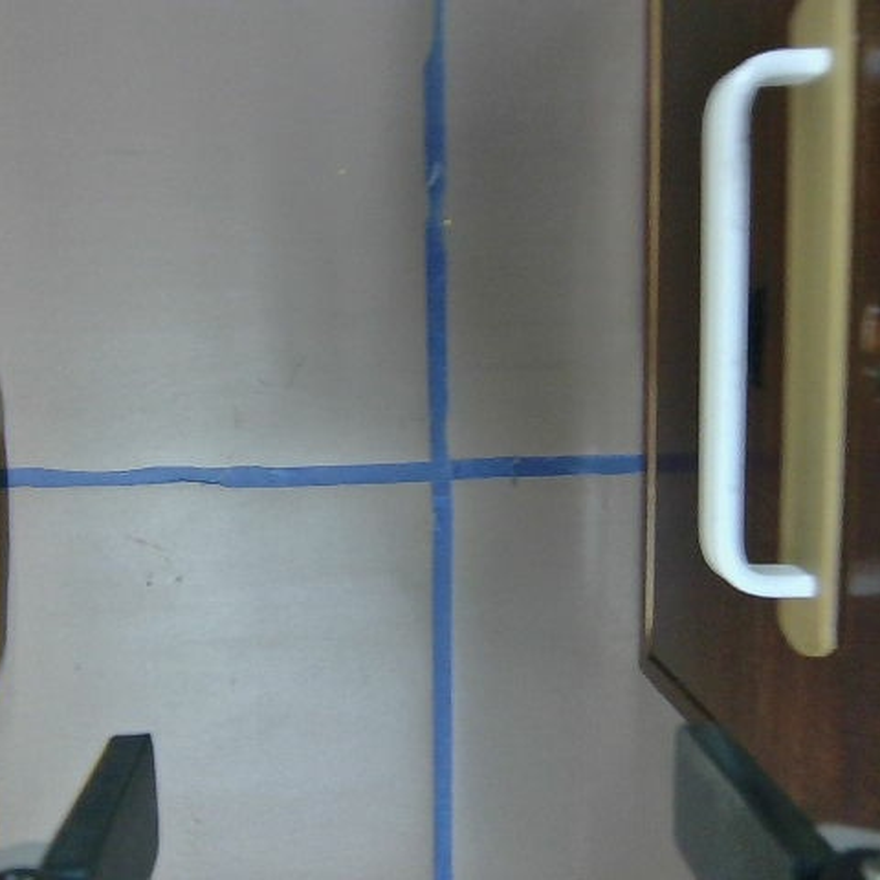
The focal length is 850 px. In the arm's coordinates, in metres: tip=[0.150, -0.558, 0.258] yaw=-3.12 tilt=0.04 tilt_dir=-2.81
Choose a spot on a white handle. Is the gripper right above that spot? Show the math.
White handle: pixel (783, 65)
Spot straight below the gripper: (350, 504)
Offset right in the image ≈ 0.122 m
Offset up in the image ≈ 0.156 m
Image right, in the arm's axes = (cos(yaw), sin(yaw)) = (cos(-3.12), sin(-3.12)) = (-1.000, -0.022)
Image up, in the arm's axes = (-sin(yaw), cos(yaw)) = (0.022, -1.000)
Move = offset right × image right + offset up × image up = 0.122 × (-1.000, -0.022) + 0.156 × (0.022, -1.000) = (-0.119, -0.159) m
New position = tip + move = (0.150, -0.558) + (-0.119, -0.159) = (0.031, -0.717) m
Distance to move = √((-0.119)² + (-0.159)²) = 0.199 m
Lined up (within 0.02 m)? 0.199 ≥ 0.02, so no
